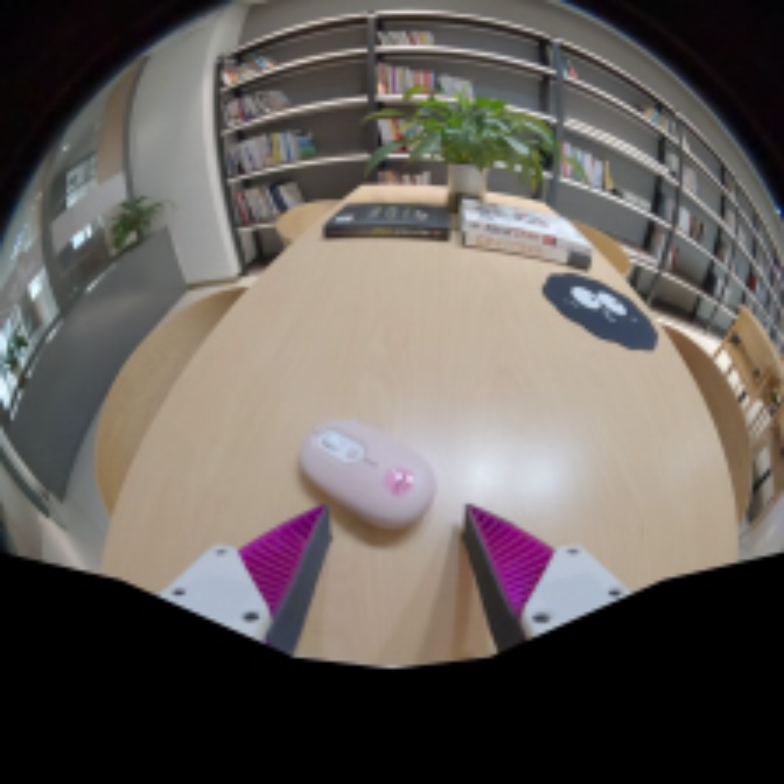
Input: Suppose both were swapped for identical balls at the same spots. Which ball would appear larger, the mouse or the potted plant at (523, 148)?
Output: the mouse
Input: If the potted plant and the mouse were swept rightward together in the camera's view, which of the potted plant or the mouse would be at the back, liable to be bumped from behind?
Output: the mouse
Input: Which direction, left or right in the image, do you nudge the mouse to move it farther from the potted plant?
Output: left
Input: If the image is revealed gradually from the bottom up, which of the potted plant or the mouse appears first?
Output: the mouse
